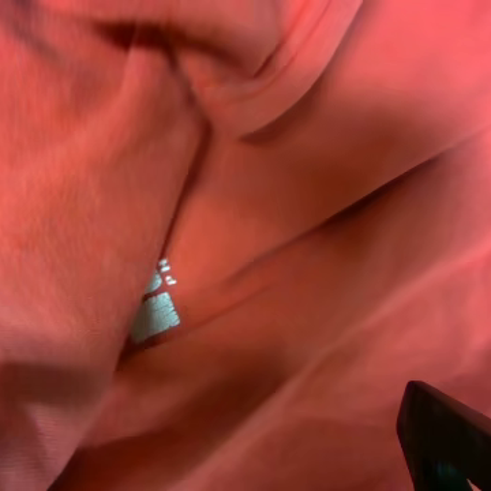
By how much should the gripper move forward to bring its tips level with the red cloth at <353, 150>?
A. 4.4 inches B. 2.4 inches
B.
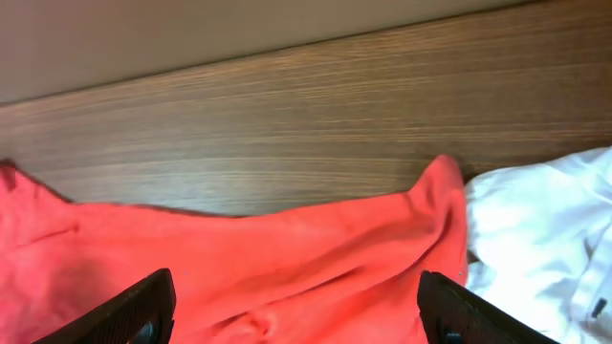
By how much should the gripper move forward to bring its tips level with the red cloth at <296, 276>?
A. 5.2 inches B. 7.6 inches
A.
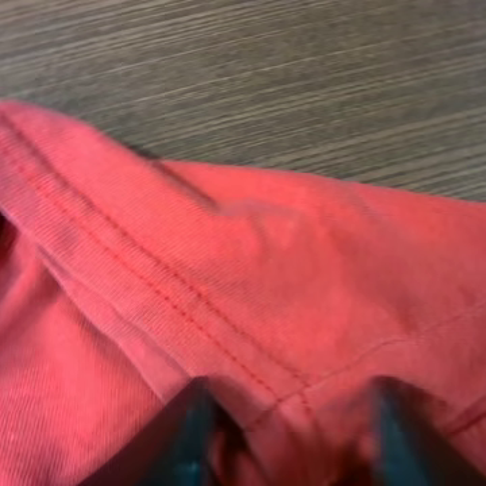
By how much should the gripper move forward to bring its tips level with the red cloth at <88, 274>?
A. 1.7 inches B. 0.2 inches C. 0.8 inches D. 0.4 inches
C.
